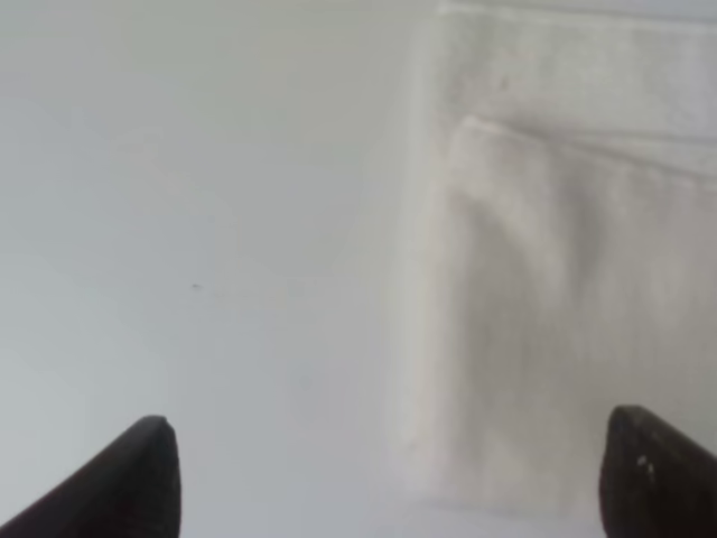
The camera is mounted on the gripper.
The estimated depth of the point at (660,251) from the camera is 26.5 cm.
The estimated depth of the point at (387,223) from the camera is 27.7 cm.
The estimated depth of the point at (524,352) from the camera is 25.9 cm.
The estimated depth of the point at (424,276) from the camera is 26.7 cm.
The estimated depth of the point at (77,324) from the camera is 27.9 cm.
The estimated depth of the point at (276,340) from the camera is 27.3 cm.
